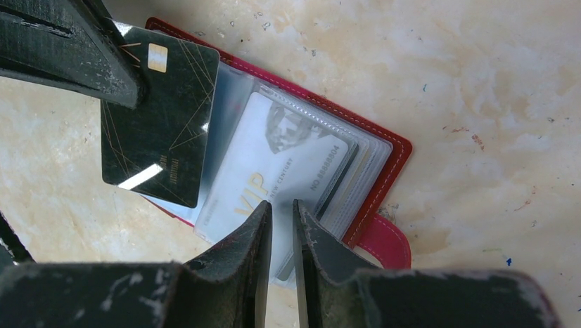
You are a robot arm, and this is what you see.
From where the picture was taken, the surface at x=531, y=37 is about 5.0 in away.
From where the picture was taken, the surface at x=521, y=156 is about 5.4 in away.
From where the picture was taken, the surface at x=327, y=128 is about 5.5 in away.
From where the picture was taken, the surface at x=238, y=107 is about 6.1 in away.
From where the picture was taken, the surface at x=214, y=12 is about 6.3 in away.
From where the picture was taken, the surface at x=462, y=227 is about 5.9 in away.
